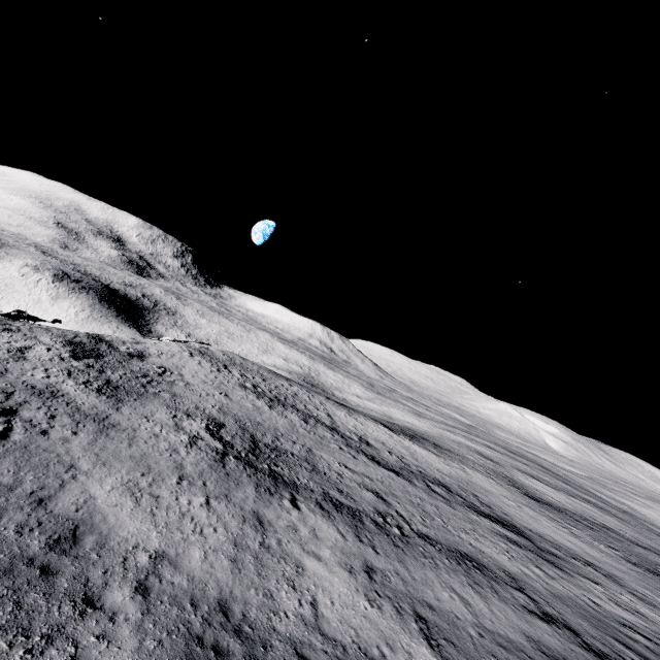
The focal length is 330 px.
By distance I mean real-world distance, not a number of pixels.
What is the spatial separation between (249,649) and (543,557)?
72.9ft

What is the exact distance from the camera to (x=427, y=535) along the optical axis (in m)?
17.0

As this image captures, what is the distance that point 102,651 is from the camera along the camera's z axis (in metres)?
6.01

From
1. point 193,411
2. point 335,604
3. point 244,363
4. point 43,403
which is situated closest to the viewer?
point 335,604

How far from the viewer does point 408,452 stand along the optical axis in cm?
3831

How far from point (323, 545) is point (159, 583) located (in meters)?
6.18

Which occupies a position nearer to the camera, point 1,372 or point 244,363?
point 1,372

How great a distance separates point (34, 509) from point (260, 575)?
634 cm

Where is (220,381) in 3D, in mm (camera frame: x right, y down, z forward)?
(-11180, 5197, 33594)

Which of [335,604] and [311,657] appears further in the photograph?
[335,604]

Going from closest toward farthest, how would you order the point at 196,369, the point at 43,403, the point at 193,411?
the point at 43,403 → the point at 193,411 → the point at 196,369

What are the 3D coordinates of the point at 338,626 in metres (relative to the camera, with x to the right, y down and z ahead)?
(0.24, 7.95, 8.85)

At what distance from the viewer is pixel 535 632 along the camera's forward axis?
12102 mm

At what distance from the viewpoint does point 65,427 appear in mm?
13656

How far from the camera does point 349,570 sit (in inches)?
452

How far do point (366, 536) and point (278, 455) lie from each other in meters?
7.84

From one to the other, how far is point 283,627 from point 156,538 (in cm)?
424

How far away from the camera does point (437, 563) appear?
1448 cm

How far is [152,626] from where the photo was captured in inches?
270

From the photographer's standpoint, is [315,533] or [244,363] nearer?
[315,533]

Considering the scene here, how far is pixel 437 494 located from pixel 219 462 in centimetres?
1860

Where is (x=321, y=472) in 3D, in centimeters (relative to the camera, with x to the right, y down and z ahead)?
(-54, 880, 2033)

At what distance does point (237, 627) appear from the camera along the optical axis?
25.3 feet
